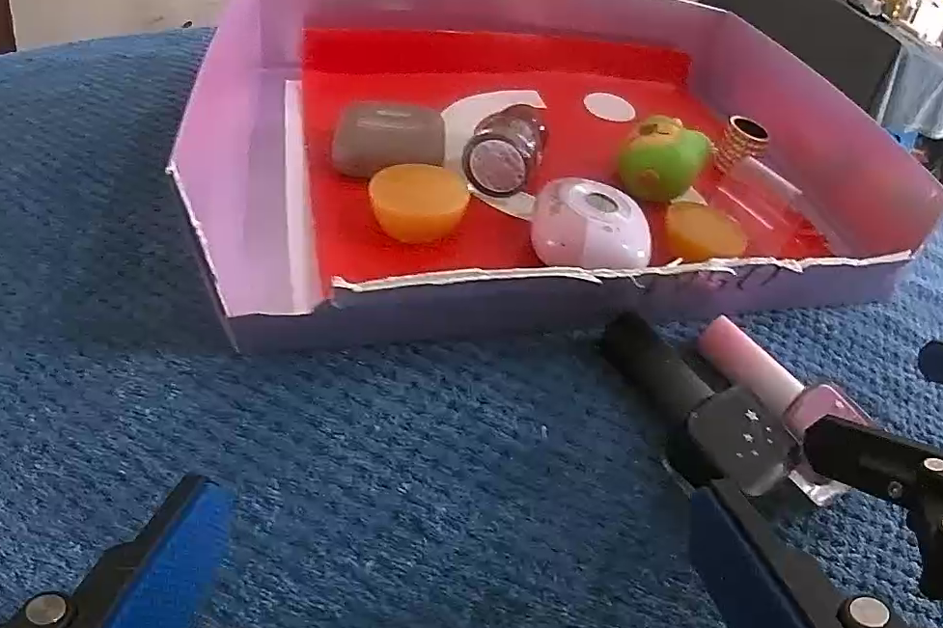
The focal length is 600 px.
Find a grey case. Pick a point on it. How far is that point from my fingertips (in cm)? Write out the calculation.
Where the fingertips would meet: at (451, 474), depth ≈ 13.1 cm
Grey case: at (387, 136), depth ≈ 24.5 cm
Forward = object depth − fingertip depth = 24.5 − 13.1 = 11.4 cm
Right of the fingertips ≈ -2.8 cm
Down from the fingertips ≈ -11.3 cm
Total distance = √(forward² + right² + down²) = √(11.4² + (-2.8)² + (-11.3)²) = 16.3 cm
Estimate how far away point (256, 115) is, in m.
0.276
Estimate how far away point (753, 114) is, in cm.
34.0
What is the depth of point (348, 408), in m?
0.171
